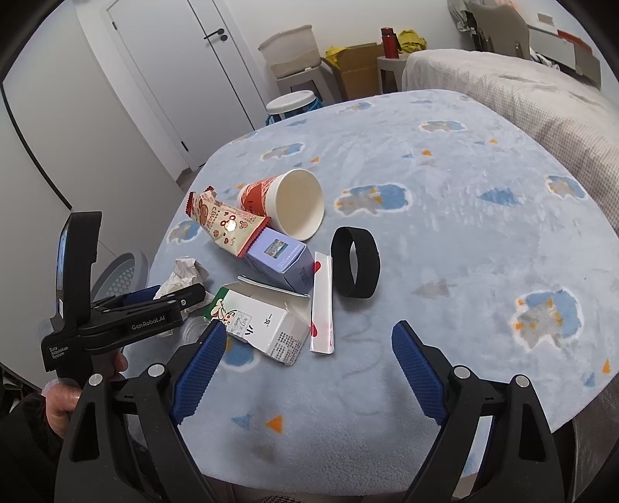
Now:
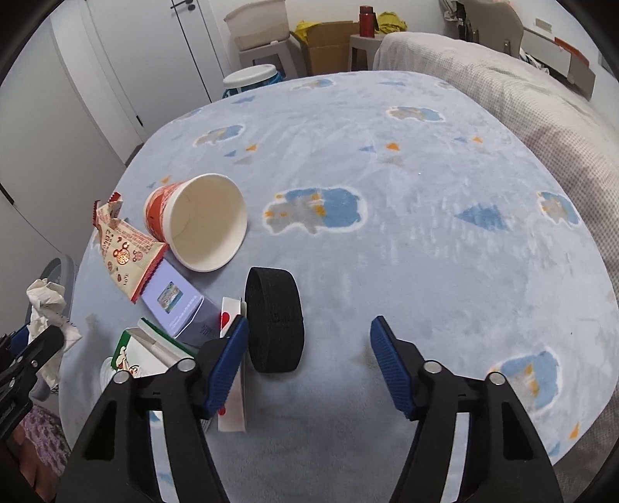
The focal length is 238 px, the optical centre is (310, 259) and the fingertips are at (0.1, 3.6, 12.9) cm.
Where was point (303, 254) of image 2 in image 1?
[369, 227]
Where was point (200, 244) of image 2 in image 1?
[290, 222]
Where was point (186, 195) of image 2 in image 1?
[286, 182]
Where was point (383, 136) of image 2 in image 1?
[419, 145]
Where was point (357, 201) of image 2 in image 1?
[404, 192]
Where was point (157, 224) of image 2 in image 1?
[257, 204]
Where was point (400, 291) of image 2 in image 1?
[442, 247]
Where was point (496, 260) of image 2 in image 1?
[512, 225]
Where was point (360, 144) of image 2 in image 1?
[402, 153]
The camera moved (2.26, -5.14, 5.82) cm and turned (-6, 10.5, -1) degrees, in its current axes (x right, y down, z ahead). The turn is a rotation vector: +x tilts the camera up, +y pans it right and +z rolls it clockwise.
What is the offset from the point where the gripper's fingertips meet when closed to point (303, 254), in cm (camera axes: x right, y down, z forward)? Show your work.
In image 1: (369, 227)
Lens distortion: small
Without the rotation = (369, 227) rotated by (6, -10.5, 1) degrees = (326, 203)
Parallax in y = 203 - 254 = -51 px
Pixels from centre = 203 - 259 = -56 px
Depth = (focal length × move down - pixels from centre × move ahead) / parallax = (238 × (-5.14) - (-56) × 5.82) / (-51) = (-1223.32 - (-325.92)) / (-51) = -897.4 / (-51) = 17.6 cm
Right of the camera = (x - centre x) × depth / focal length = (303 - 310) × 17.6 / 238 = -0.5 cm
Down from the camera = (y - centre y) × depth / focal length = (254 - 259) × 17.6 / 238 = -0.4 cm
Offset = (right, down, depth) - fingertips = (-0.5, -0.4, 17.6) - (0.1, 3.6, 12.9) = (-0.6, -4.0, 4.7) cm
Would closing now pinch that exact spot? no
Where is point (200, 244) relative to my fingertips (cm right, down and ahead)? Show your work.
In image 1: (290, 222)
Lens distortion: small
Without the rotation = (290, 222) rotated by (6, -10.5, 1) degrees = (245, 193)
Parallax in y = 193 - 244 = -51 px
Pixels from centre = 193 - 259 = -66 px
Depth = (focal length × move down - pixels from centre × move ahead) / parallax = (238 × (-5.14) - (-66) × 5.82) / (-51) = (-1223.32 - (-384.12)) / (-51) = -839.2 / (-51) = 16.5 cm
Right of the camera ≈ -8.2 cm
Down from the camera ≈ -1.1 cm
Offset = (right, down, depth) - fingertips = (-8.2, -1.1, 16.5) - (0.1, 3.6, 12.9) = (-8.3, -4.7, 3.6) cm
Would closing now pinch that exact spot? no
